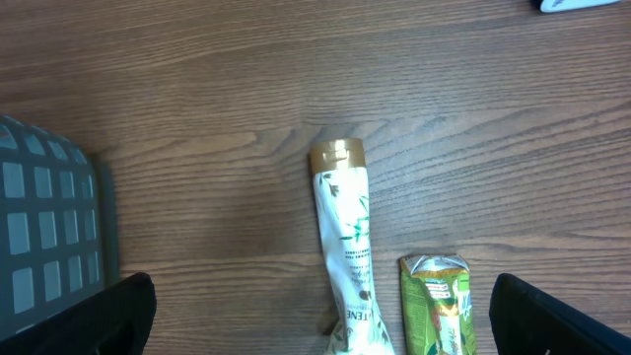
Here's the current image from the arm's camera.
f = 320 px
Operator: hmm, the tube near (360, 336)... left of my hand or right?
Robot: right
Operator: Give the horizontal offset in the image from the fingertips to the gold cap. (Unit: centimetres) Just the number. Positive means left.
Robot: -1.7
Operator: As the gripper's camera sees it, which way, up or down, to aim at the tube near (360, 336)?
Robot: down
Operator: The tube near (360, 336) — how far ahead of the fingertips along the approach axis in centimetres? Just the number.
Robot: 10.0
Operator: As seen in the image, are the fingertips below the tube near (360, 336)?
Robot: no
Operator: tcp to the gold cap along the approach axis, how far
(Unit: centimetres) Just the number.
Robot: 18.3
